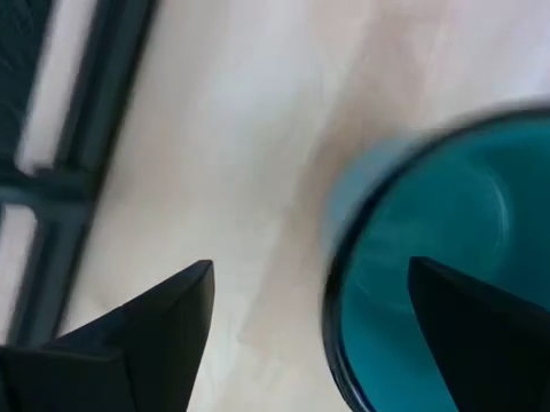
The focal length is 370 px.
viewer distance to the teal-blue handled mug at pixel 478,252 (mm) = 185
pixel 531,266 vs pixel 133,141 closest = pixel 531,266
measured distance the teal-blue handled mug at pixel 478,252 to pixel 133,141 (mm) = 184
camera-to-pixel 315,93 distance (mm) = 184
pixel 537,22 camera depth (mm) = 175
